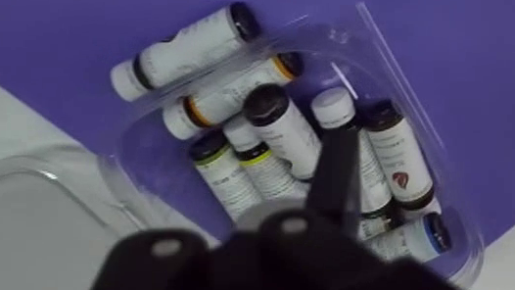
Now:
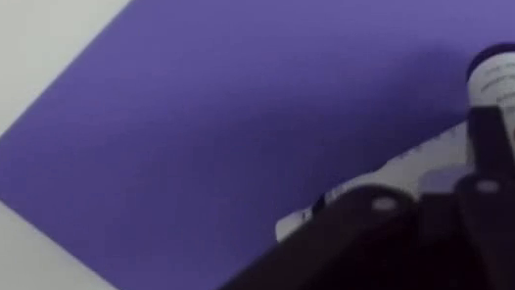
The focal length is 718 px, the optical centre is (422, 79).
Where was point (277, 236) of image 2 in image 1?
[118, 68]
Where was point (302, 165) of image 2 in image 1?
[129, 24]
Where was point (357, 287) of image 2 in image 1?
on the gripper
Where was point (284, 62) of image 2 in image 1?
out of view
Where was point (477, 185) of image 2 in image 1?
on the gripper
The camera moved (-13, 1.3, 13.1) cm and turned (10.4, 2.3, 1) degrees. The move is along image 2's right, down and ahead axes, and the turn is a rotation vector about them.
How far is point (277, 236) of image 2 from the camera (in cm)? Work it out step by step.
Match in image 1: (118, 68)
Lens distortion: small
Without the rotation = (118, 68) rotated by (-10.4, -2.3, -1) degrees = (80, 206)
Disparity in x = 80 - 277 = -197 px
Pixels from centre = 80 - 422 = -342 px
Depth = (focal length * move right - pixels from centre * move ahead) / disparity = (718 * (-13) - (-342) * 13.1) / (-197) = (-9334 - (-4480.2)) / (-197) = -4853.8 / (-197) = 24.6 cm
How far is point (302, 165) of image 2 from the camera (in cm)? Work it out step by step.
Match in image 1: (129, 24)
Lens distortion: small
Without the rotation = (129, 24) rotated by (-10.4, -2.3, -1) degrees = (94, 160)
Disparity in x = 94 - 302 = -208 px
Pixels from centre = 94 - 422 = -328 px
Depth = (focal length * move right - pixels from centre * move ahead) / disparity = (718 * (-13) - (-328) * 13.1) / (-208) = (-9334 - (-4296.8)) / (-208) = -5037.2 / (-208) = 24.2 cm
